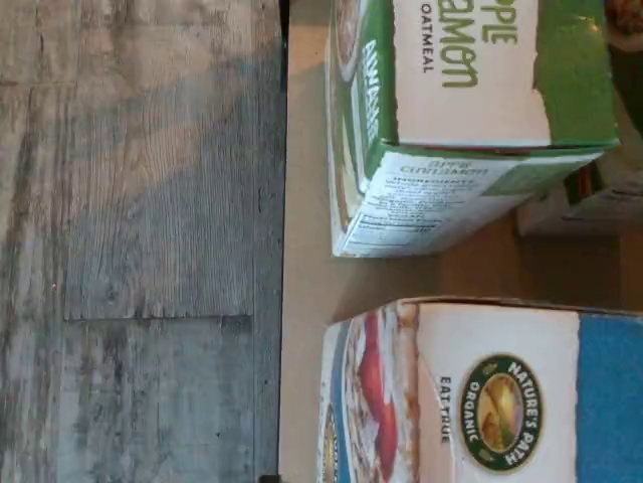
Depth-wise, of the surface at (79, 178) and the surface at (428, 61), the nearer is the surface at (428, 61).
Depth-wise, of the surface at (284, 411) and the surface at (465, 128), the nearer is the surface at (465, 128).
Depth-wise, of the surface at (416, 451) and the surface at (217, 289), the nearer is the surface at (416, 451).
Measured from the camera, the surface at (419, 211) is twenty-three centimetres away.
